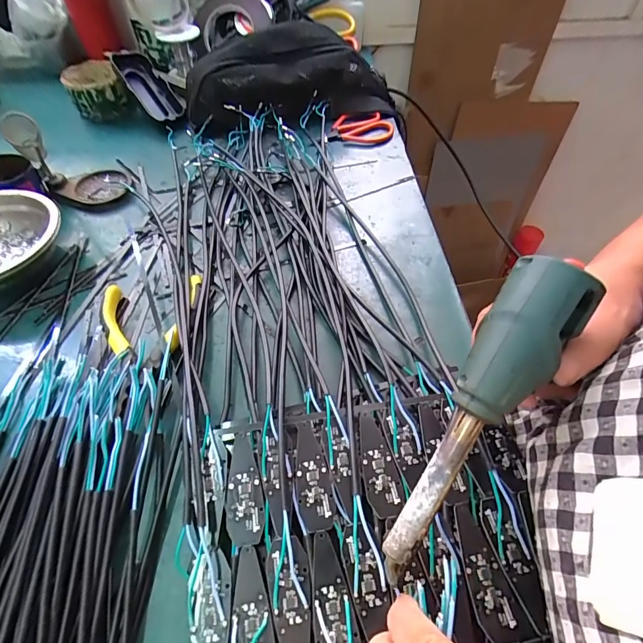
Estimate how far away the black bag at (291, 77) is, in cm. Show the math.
Opposite edges: (186, 99), (385, 82)
Real span ≈ 26.7 cm
Span in pixels = sqrt((385 - 186)^2 + (99 - 82)^2) = 200 px
Focal length ≈ 380 px
Distance from the camera = focal length * real span / span in pixels = 380 * 26.7 / 200 = 50.7 cm
